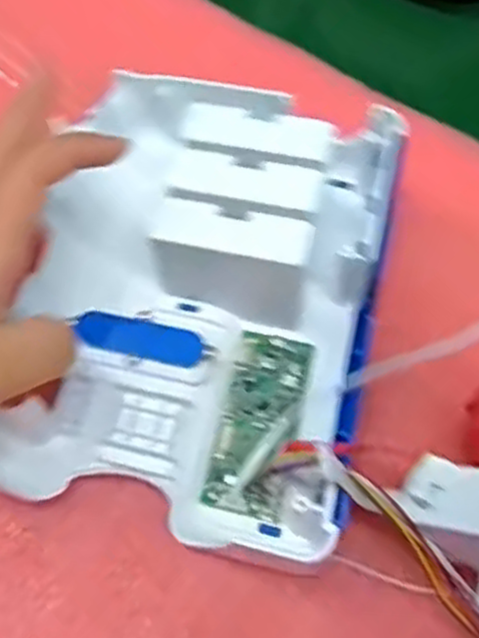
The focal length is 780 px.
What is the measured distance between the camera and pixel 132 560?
0.303m

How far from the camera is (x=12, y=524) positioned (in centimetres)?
30.5

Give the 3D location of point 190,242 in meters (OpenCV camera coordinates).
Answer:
(-0.018, -0.029, 0.289)

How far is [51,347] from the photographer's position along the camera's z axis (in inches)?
10.36

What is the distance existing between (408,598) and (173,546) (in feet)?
0.291

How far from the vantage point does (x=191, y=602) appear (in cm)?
30.0

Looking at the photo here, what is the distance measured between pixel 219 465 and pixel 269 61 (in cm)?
23.5

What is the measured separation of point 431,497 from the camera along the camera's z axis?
0.858 feet

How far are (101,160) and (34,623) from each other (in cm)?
16.8

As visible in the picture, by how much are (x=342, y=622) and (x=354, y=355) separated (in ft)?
0.322

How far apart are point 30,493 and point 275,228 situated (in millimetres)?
134

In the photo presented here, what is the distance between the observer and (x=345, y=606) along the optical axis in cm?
30.1

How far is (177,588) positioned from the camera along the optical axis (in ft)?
0.988

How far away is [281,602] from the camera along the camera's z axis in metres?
0.300

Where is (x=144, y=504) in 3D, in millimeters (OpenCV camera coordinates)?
(-37, 71, 311)

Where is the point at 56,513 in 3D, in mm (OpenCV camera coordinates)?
(-71, 74, 309)

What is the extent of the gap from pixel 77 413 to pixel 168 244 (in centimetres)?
7.8

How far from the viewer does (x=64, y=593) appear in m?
0.296
